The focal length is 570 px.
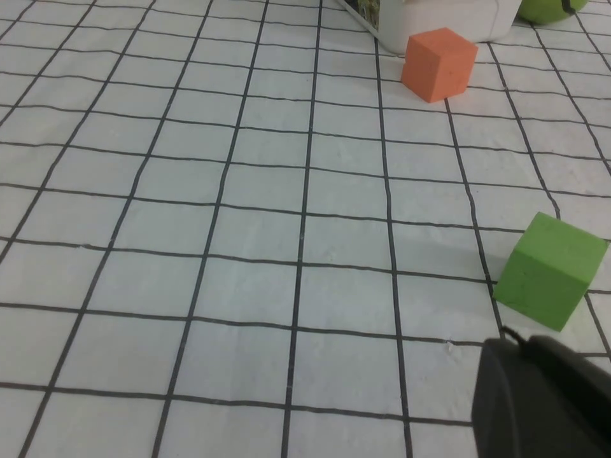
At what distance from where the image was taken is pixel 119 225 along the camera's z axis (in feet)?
1.005

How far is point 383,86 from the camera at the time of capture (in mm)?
442

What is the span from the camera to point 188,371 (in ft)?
0.791

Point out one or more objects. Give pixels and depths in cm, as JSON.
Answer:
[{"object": "green cube", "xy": [548, 271], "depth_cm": 26.4}]

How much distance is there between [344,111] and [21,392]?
27.5 centimetres

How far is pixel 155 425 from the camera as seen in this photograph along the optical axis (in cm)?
22.2

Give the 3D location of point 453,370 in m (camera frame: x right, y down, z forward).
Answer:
(0.065, 0.062, 0.253)

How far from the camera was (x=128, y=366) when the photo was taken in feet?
0.790

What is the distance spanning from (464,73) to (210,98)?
0.184 m

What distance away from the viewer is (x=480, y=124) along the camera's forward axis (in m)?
0.412

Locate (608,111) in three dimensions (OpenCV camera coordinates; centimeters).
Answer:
(22.9, -8.9, 44.2)

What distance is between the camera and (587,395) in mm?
92

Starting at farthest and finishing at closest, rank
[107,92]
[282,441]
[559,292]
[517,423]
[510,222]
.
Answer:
[107,92], [510,222], [559,292], [282,441], [517,423]

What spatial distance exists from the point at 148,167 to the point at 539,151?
0.257 m

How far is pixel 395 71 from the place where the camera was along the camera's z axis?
46.2 centimetres

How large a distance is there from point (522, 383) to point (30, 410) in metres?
0.197

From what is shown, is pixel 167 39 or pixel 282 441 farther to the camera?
pixel 167 39

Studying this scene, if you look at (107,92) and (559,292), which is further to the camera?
(107,92)
